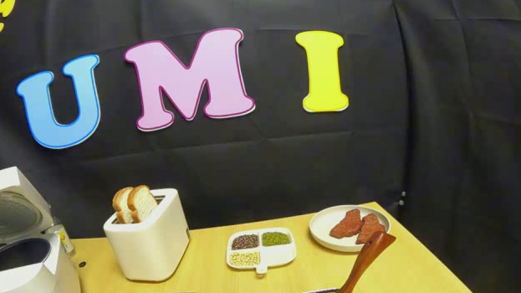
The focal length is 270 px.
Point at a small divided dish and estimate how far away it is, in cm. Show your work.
Pixel: (261, 249)
Edges: (226, 256), (296, 248)
Span in the image = √((296 - 226)² + (256 - 248)²) = 70 px
Physical span ≈ 16.1 cm
Depth = focal length · physical span / span in the image = 270 · 16.1 / 70 = 62.1 cm
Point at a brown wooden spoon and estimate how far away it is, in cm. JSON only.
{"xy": [363, 264], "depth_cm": 29.1}
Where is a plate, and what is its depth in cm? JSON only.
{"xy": [324, 224], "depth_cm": 66.3}
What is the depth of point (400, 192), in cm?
91.9
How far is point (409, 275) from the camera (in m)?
0.414
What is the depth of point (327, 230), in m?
0.641
